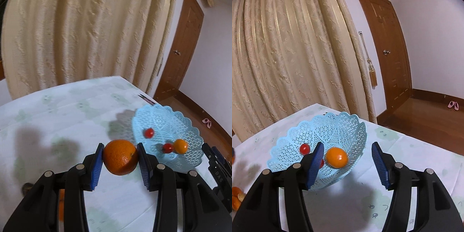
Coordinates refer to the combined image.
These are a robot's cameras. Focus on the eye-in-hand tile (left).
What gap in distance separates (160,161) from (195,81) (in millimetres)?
2313

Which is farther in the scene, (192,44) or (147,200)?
(192,44)

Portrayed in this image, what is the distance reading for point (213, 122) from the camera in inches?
63.30

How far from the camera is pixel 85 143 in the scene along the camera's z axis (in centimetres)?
24.8

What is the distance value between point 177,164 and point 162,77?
1477mm

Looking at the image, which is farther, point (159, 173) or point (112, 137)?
point (112, 137)

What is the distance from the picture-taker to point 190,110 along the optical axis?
6.392ft

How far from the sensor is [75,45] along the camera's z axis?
1.714ft

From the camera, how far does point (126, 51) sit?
0.692 metres

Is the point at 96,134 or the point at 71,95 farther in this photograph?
the point at 71,95

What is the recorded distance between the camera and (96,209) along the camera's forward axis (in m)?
0.142

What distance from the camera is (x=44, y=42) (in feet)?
1.285

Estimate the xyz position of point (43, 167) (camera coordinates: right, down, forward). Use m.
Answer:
(-0.158, 0.109, 0.179)

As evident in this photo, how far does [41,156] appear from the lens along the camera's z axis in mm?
195

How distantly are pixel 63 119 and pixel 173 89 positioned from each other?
2.216 m

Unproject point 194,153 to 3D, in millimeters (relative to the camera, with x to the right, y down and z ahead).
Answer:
(205, 100, 223)

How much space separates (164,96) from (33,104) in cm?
202.7
